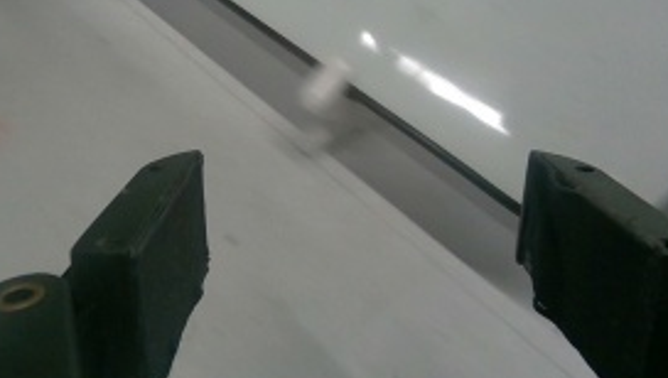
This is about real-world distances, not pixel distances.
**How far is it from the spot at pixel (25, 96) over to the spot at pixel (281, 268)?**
Around 5.6 in.

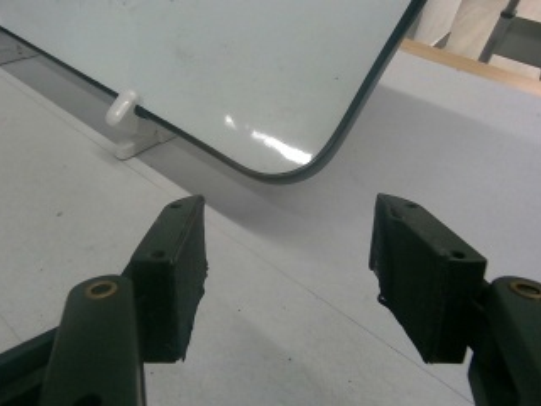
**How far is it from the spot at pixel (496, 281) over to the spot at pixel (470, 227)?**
Around 5.9 in.

